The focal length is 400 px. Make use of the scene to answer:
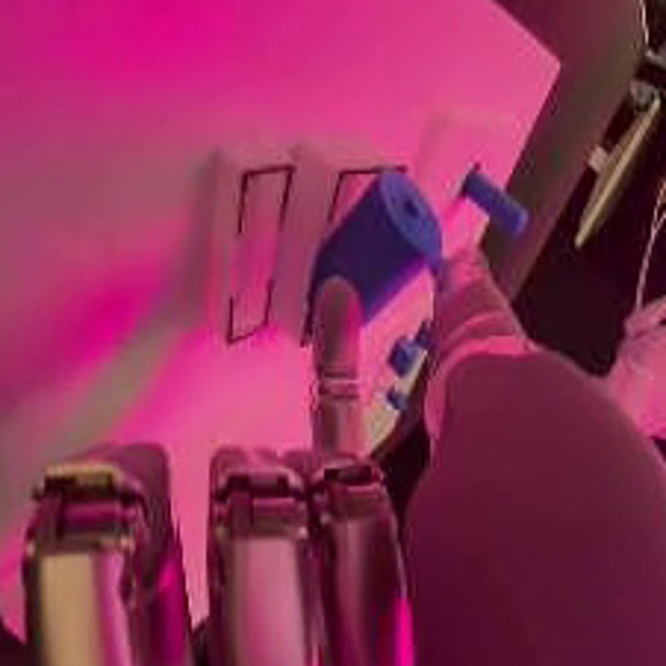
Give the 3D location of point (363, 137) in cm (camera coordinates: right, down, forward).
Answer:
(1.1, -6.4, 15.6)

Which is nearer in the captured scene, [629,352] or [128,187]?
[128,187]

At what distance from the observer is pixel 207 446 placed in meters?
0.188

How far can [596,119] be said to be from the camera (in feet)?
1.455

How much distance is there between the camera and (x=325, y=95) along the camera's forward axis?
0.132 m

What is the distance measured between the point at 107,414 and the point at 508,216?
0.217 meters

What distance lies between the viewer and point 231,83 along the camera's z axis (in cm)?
10.6

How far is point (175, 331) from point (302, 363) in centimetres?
9.1

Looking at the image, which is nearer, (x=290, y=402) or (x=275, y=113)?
(x=275, y=113)

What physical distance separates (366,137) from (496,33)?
3.66 inches

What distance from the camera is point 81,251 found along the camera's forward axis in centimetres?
9.8

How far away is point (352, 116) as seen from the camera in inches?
5.73

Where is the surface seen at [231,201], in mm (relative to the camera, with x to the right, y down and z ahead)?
(-31, -32, 117)

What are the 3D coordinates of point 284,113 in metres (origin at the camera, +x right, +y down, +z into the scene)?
(-0.017, -0.057, 0.124)

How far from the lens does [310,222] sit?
0.451 feet

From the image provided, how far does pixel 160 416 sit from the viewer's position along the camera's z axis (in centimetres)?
15.2

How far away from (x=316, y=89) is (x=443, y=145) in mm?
94

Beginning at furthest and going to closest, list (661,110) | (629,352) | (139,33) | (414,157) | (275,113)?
1. (661,110)
2. (629,352)
3. (414,157)
4. (275,113)
5. (139,33)

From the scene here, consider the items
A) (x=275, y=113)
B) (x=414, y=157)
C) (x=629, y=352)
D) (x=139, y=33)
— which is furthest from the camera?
(x=629, y=352)

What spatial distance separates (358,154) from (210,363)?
8.7cm

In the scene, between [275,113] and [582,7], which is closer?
[275,113]

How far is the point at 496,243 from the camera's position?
39.6cm

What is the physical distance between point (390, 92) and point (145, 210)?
0.100 metres
